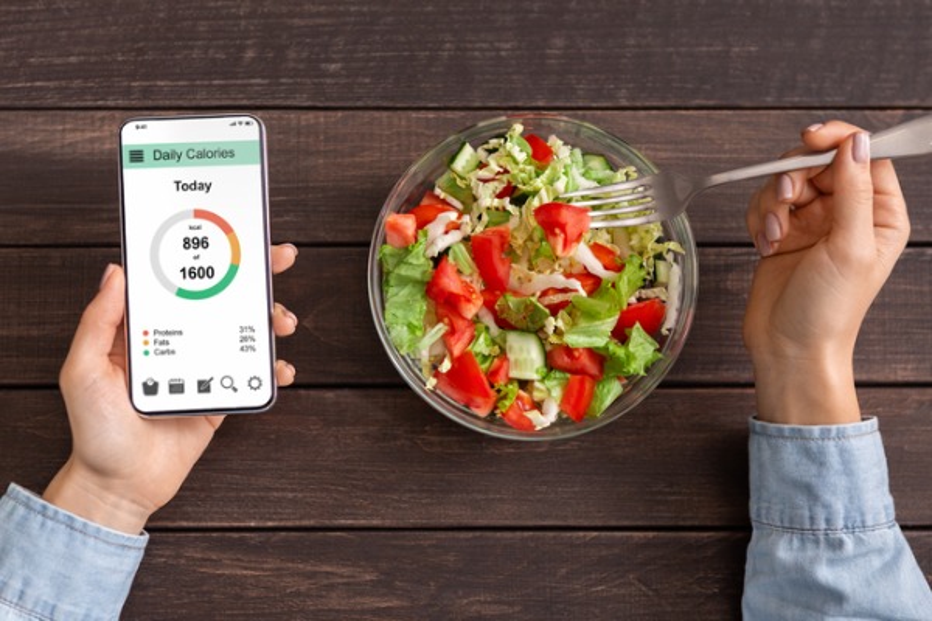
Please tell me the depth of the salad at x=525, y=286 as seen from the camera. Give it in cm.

78.2 centimetres.

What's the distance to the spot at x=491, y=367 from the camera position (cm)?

79.0 centimetres.

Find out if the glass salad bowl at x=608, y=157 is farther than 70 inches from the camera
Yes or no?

No.

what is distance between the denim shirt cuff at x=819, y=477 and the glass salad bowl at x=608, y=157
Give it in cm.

20.7 centimetres.

